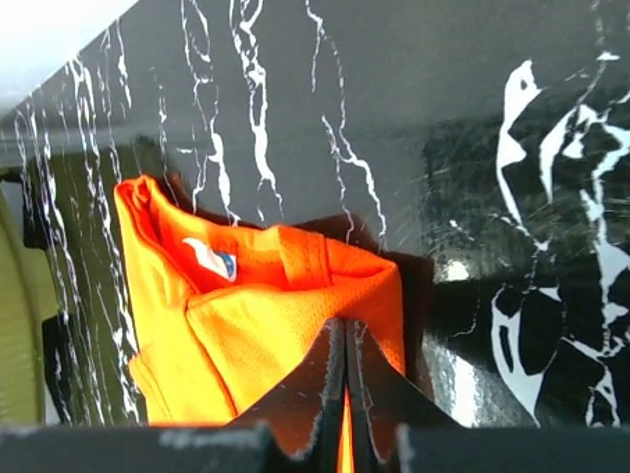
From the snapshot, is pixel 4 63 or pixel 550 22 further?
pixel 4 63

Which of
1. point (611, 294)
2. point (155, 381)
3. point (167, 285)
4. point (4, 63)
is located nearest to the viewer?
point (611, 294)

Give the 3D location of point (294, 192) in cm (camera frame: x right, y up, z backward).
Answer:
(-0.7, 1.5, -18.6)

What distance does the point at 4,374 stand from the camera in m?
0.559

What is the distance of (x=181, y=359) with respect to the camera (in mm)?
231

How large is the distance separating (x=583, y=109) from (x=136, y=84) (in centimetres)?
23.4

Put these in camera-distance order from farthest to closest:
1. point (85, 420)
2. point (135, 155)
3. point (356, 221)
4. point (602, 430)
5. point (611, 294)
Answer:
point (85, 420) → point (135, 155) → point (356, 221) → point (611, 294) → point (602, 430)

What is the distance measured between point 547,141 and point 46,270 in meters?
0.535

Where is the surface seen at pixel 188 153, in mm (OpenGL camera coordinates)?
(-56, 37, -248)

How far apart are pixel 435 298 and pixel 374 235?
0.089ft

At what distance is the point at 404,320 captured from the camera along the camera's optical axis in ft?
0.502

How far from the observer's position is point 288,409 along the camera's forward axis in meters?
0.082

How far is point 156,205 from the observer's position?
0.890 feet

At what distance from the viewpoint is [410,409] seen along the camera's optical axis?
0.081 m

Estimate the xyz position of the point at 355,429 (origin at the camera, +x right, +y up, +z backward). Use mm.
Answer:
(6, -27, -75)

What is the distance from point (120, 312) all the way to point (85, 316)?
10.4 cm

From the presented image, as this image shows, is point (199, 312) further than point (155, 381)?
No

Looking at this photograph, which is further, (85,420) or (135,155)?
(85,420)

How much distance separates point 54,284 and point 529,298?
0.516 m

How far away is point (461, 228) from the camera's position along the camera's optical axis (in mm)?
132

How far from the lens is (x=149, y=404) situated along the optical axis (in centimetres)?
29.9

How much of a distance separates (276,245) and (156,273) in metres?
0.098

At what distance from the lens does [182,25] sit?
9.13 inches
